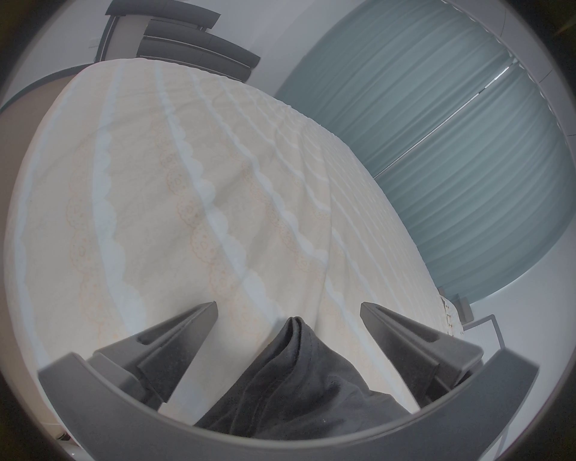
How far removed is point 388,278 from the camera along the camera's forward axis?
282 mm

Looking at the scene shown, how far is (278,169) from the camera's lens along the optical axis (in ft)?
0.70

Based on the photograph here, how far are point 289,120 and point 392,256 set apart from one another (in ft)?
1.61

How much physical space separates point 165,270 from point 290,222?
0.409 ft

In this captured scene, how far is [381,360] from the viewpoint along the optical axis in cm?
15.0

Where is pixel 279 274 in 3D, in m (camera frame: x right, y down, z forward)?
(-0.007, 0.037, 0.130)

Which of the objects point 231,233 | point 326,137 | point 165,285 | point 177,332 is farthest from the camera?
point 326,137

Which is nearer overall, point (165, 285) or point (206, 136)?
point (165, 285)

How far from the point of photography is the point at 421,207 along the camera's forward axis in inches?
45.22

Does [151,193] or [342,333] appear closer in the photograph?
[151,193]

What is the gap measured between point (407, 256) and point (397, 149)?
1.17 meters

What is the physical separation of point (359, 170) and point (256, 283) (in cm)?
81.4

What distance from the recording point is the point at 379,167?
1.28 meters

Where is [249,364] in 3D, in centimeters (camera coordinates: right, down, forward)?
(-2.4, 8.5, 8.0)

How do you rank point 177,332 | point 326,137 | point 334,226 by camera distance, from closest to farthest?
point 177,332, point 334,226, point 326,137

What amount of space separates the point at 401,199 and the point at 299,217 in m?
1.52

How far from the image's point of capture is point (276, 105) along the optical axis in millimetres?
426

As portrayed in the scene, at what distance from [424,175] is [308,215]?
1534 millimetres

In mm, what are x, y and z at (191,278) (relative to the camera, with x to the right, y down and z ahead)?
(-60, 30, 87)

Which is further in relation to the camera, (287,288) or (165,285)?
(287,288)

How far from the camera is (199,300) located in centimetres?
8.4

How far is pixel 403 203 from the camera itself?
1.24m

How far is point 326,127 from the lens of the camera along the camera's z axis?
1486 mm
